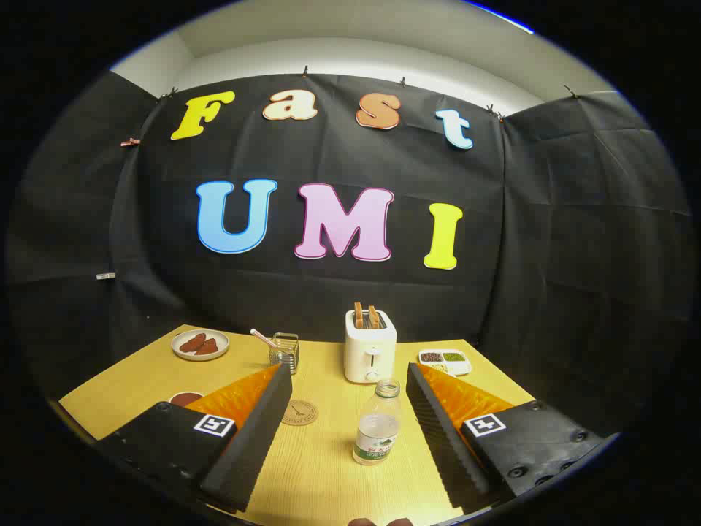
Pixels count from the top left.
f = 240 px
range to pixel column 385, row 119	85.9 centimetres.
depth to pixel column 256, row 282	82.3 centimetres.
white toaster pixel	column 370, row 354
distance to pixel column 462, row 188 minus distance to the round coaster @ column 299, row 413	51.3 centimetres.
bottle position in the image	column 377, row 424
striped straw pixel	Not in view.
